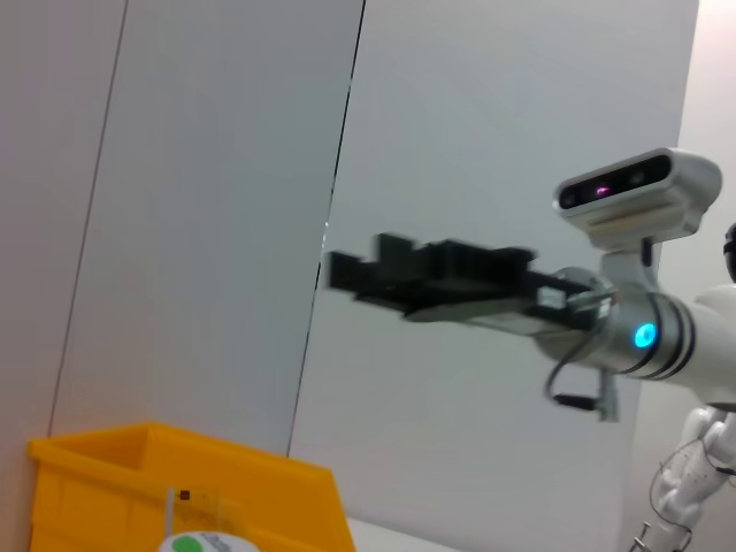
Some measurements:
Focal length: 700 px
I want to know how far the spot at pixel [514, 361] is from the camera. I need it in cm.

~81.9 cm

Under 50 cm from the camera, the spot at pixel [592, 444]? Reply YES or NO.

NO

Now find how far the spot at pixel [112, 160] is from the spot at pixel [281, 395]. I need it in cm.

~41.3 cm

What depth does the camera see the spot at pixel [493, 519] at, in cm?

~81.3 cm

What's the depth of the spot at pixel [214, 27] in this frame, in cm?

~64.2 cm

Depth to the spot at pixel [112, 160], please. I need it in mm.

~552 mm

